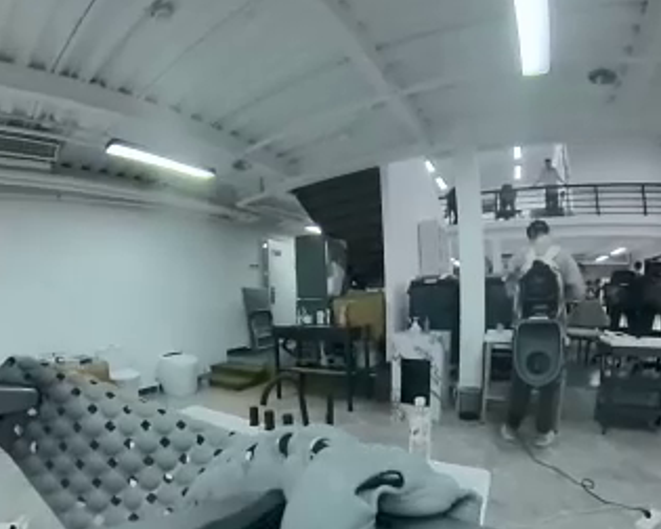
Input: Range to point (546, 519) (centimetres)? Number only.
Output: 109.8
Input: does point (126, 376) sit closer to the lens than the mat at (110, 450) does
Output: Nope.
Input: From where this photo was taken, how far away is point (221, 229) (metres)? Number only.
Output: 4.960
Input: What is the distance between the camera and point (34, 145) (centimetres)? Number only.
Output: 218.3
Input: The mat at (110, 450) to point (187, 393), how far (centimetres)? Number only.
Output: 385.2
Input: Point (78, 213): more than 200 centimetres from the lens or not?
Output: Yep.
